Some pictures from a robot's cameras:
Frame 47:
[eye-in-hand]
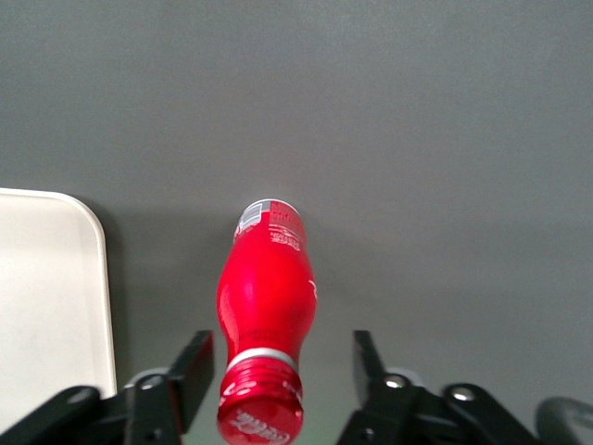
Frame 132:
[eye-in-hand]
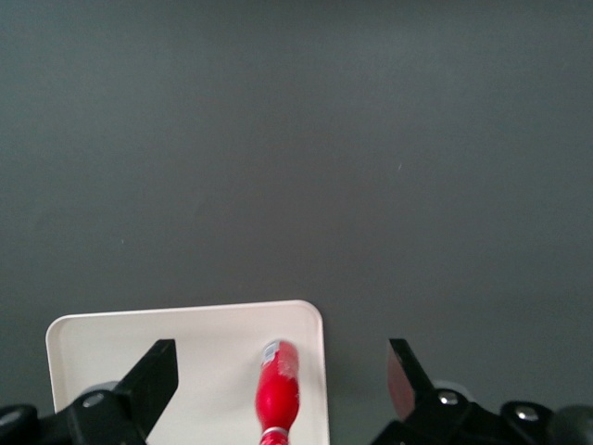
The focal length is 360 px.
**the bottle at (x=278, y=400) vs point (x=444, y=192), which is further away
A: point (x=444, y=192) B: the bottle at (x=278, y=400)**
A

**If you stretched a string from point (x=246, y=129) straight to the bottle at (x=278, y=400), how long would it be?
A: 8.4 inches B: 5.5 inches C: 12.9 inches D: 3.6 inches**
C

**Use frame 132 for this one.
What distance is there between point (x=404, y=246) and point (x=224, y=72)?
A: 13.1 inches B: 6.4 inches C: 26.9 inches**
A

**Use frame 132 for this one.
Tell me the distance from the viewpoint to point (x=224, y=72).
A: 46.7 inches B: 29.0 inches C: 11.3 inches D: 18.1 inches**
D

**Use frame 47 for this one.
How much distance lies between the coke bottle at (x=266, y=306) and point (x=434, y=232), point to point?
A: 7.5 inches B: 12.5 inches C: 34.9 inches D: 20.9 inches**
A

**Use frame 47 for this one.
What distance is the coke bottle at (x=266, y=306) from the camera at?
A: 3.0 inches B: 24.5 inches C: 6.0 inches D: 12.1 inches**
C

